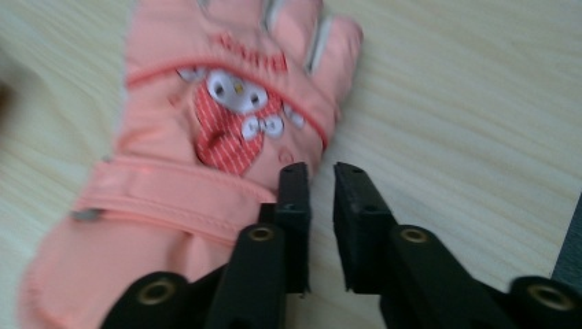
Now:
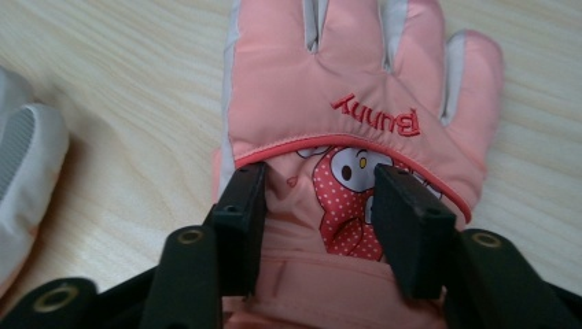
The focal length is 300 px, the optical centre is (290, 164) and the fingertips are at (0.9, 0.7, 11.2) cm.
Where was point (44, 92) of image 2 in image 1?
out of view
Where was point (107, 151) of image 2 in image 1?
[36, 99]
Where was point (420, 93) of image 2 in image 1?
[290, 49]
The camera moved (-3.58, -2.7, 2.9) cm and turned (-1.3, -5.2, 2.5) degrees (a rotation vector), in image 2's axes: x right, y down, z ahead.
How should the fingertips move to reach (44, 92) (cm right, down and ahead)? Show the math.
In image 1: out of view, so can't triangulate
Depth ≈ 16.9 cm
Right of the camera = (x − centre x) × depth ÷ focal length = (44 − 290) × 16.9 ÷ 300 = -13.9 cm
Down from the camera = (y − centre y) × depth ÷ focal length = (92 − 164) × 16.9 ÷ 300 = -4.1 cm
Offset = (right, down, depth) − fingertips = (-13.9, -4.1, 16.9) − (0.9, 0.7, 11.2) = (-14.8, -4.8, 5.7) cm
Between the fingers? no
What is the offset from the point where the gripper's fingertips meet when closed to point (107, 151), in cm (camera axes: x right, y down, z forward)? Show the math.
In image 1: (36, 99)
Lens distortion: small
Corrected for the turn = (36, 99) rotated by (1.3, 5.2, -2.5) degrees = (76, 106)
Parallax in y = 106 − 151 = -45 px
Pixels from centre = 106 − 164 = -58 px
Depth = (focal length × move down − pixels from centre × move ahead) ÷ parallax = (300 × (-2.7) − (-58) × 2.9) ÷ (-45) = (-810 − (-168.2)) ÷ (-45) = -641.8 ÷ (-45) = 14.3 cm
Right of the camera = (x − centre x) × depth ÷ focal length = (107 − 290) × 14.3 ÷ 300 = -8.7 cm
Down from the camera = (y − centre y) × depth ÷ focal length = (151 − 164) × 14.3 ÷ 300 = -0.6 cm
Offset = (right, down, depth) − fingertips = (-8.7, -0.6, 14.3) − (0.9, 0.7, 11.2) = (-9.6, -1.3, 3.1) cm
Between the fingers? no
